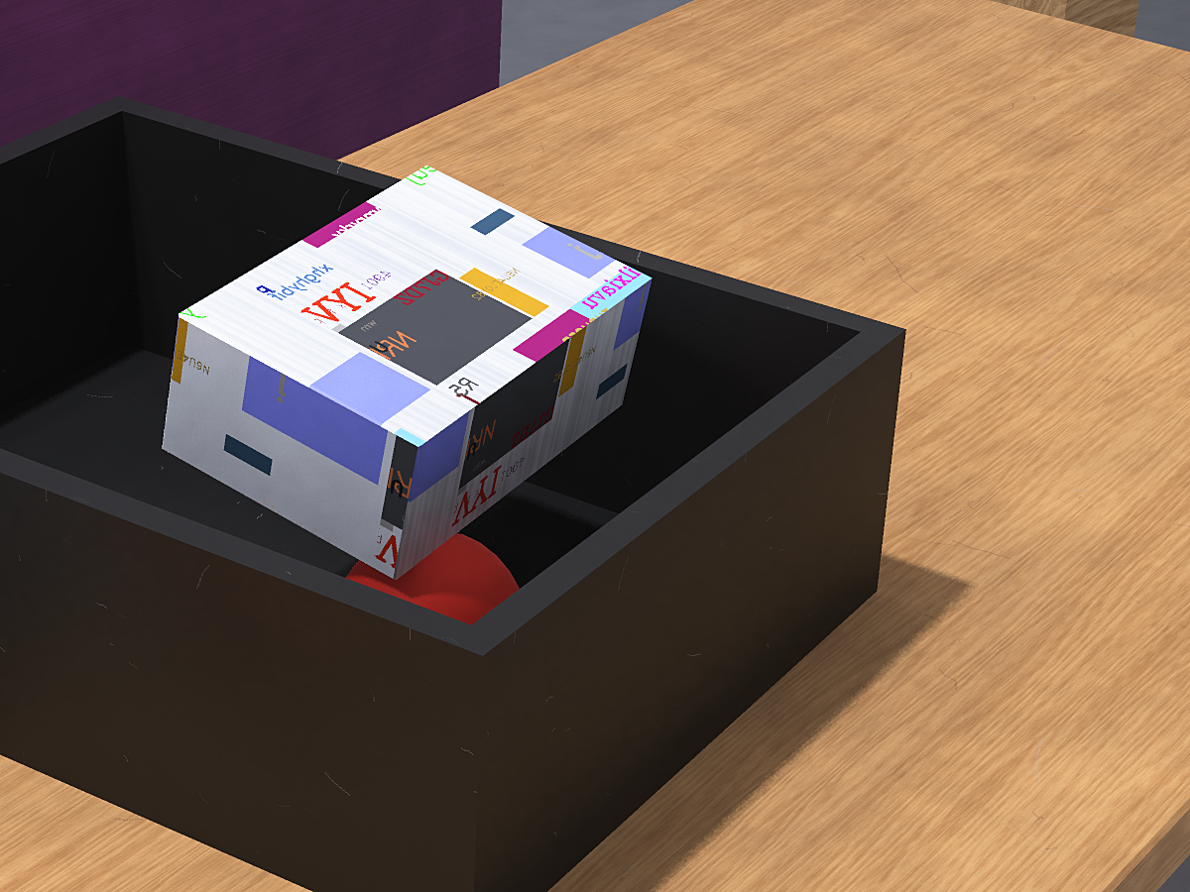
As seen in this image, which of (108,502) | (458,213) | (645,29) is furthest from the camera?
(645,29)

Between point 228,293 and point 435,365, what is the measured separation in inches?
3.21

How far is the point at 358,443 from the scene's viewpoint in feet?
3.340

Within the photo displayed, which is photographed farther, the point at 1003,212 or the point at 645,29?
the point at 645,29

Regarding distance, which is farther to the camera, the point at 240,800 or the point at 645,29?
the point at 645,29

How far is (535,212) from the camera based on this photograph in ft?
5.004

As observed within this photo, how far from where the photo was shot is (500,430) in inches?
41.66

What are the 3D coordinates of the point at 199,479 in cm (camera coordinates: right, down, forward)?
(-17.0, 1.4, 124.4)

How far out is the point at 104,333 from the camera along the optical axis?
4.387 ft

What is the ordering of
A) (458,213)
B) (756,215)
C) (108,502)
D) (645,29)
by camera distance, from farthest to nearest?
(645,29)
(756,215)
(458,213)
(108,502)

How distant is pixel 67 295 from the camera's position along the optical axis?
4.283 ft

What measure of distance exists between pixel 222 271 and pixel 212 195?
0.118 feet

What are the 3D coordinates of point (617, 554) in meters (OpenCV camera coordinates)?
(0.007, 0.036, 0.972)

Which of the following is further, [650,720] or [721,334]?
[721,334]

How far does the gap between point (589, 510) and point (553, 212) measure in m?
0.328

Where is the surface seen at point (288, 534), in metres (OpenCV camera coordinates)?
(-0.128, 0.037, 1.205)

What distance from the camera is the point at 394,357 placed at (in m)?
1.043

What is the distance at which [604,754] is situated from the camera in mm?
1009

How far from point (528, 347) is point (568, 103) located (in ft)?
2.048

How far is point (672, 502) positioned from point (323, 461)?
12.8 centimetres

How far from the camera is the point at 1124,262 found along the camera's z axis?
4.943ft

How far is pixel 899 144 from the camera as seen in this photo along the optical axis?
1.638 metres

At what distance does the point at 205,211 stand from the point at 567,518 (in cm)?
22.3
